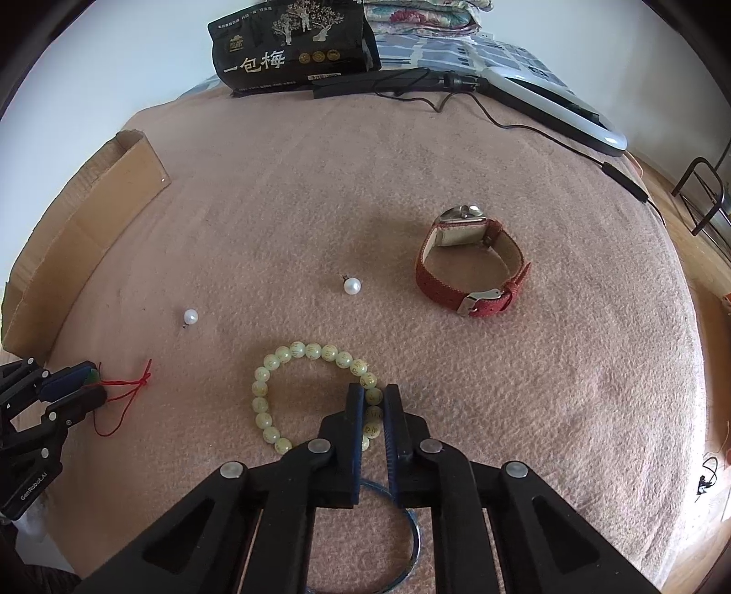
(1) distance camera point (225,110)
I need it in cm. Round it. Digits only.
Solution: 28
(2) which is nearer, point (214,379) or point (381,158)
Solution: point (214,379)
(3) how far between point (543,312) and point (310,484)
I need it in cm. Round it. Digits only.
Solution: 14
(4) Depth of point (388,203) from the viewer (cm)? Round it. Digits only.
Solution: 17
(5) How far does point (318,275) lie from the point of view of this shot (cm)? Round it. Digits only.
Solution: 15
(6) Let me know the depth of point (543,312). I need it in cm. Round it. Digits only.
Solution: 14
